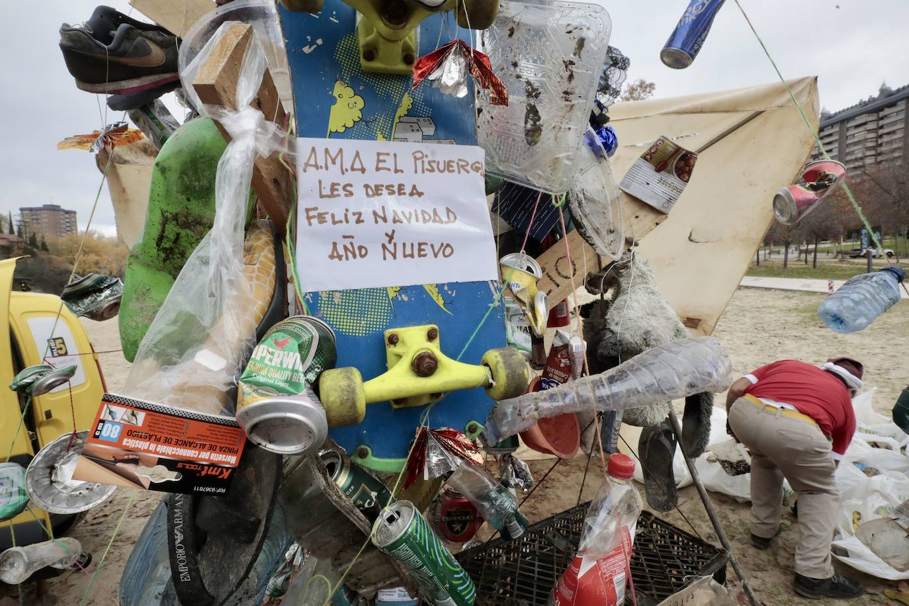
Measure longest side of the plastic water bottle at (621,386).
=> roughly 0.275 m
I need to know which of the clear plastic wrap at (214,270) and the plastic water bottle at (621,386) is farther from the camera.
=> the plastic water bottle
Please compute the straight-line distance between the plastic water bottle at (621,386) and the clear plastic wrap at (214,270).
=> roughly 0.428 m
